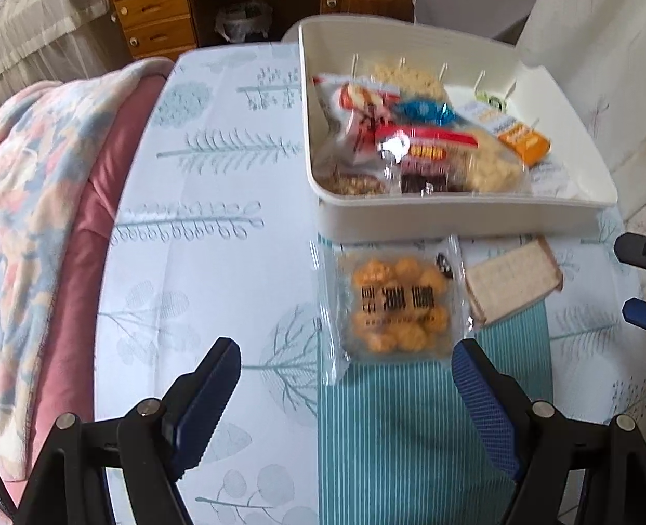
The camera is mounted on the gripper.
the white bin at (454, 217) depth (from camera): 23 cm
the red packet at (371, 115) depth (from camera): 26 cm
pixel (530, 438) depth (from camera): 6 cm
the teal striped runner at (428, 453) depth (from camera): 22 cm
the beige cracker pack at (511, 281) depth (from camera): 25 cm
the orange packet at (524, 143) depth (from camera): 26 cm
